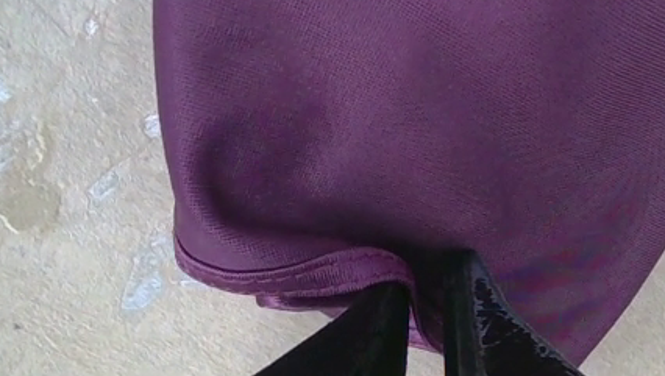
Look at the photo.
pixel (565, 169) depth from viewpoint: 13 cm
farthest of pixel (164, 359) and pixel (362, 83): pixel (164, 359)
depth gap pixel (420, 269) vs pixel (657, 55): 2 cm
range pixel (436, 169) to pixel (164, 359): 9 cm
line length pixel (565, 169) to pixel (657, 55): 3 cm
